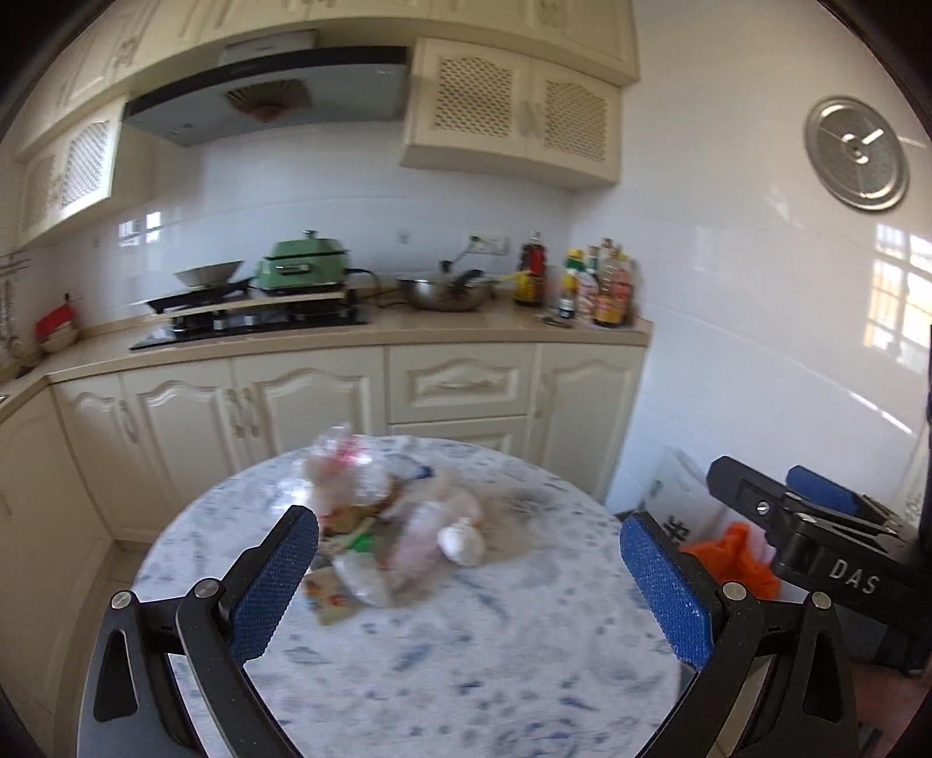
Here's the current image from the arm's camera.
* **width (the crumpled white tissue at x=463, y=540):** 42 mm
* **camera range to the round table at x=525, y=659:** 238 mm
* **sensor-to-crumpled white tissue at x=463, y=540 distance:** 334 mm
